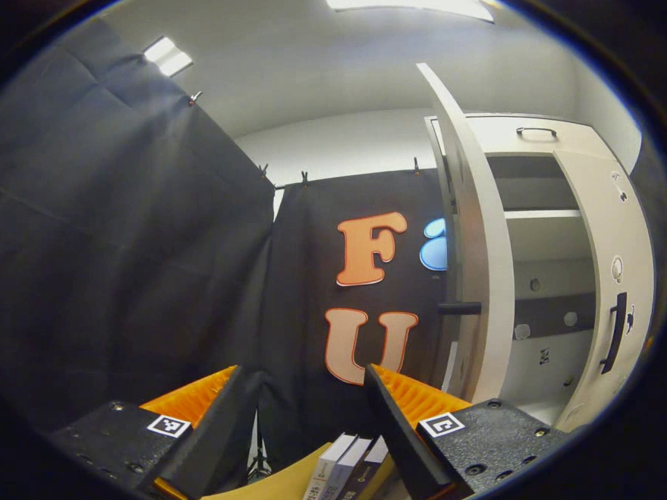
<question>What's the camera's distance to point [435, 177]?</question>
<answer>89.9 centimeters.</answer>
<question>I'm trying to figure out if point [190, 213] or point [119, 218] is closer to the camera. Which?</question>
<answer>Point [119, 218].</answer>
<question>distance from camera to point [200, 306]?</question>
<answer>53.6 centimeters.</answer>
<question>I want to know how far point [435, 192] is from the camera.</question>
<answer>87.8 centimeters.</answer>
